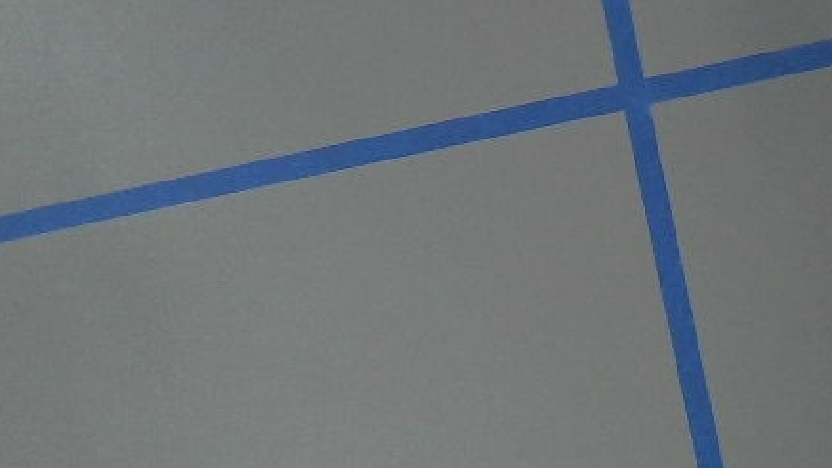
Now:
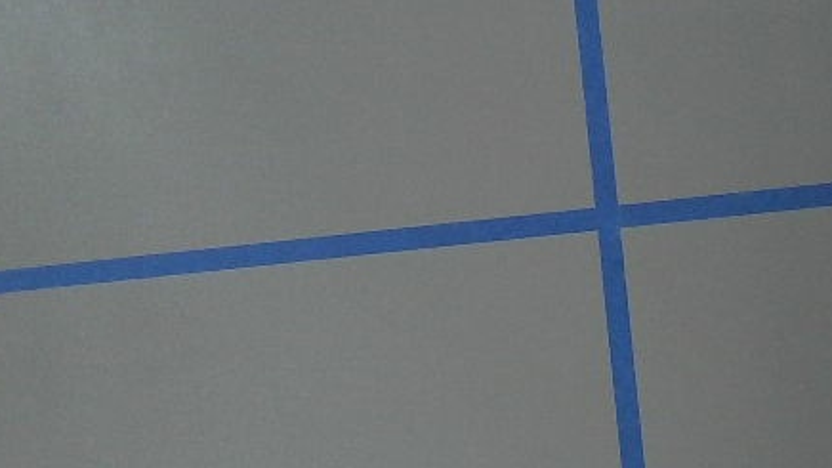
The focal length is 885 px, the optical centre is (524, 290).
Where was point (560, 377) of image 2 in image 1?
[598, 277]
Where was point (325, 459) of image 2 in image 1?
[349, 394]
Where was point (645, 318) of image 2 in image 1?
[687, 202]
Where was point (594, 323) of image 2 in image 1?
[630, 214]
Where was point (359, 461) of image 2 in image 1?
[387, 392]
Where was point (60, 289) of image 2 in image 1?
[31, 238]
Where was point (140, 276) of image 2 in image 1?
[119, 214]
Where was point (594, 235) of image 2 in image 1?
[621, 115]
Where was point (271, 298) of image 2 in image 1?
[268, 224]
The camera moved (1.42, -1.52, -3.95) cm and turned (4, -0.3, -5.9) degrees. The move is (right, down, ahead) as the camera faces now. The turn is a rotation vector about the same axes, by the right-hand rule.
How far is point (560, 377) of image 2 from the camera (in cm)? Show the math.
Same point in image 1: (598, 277)
Lens distortion: small
Without the rotation = (598, 277) rotated by (-4, 0.3, 5.9) degrees = (601, 347)
Disparity in x = 601 - 560 = 41 px
Pixels from centre = 601 - 524 = 77 px
Depth = (focal length * move right - pixels from centre * move ahead) / disparity = (885 * 1.42 - 77 * (-3.95)) / 41 = (1256.7 - (-304.15)) / 41 = 1560.85 / 41 = 38.1 cm
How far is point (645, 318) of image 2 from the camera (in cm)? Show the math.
Same point in image 1: (687, 202)
Lens distortion: small
Without the rotation = (687, 202) rotated by (-4, 0.3, 5.9) degrees = (696, 281)
Disparity in x = 696 - 645 = 51 px
Pixels from centre = 696 - 524 = 172 px
Depth = (focal length * move right - pixels from centre * move ahead) / disparity = (885 * 1.42 - 172 * (-3.95)) / 51 = (1256.7 - (-679.4)) / 51 = 1936.1 / 51 = 38.0 cm
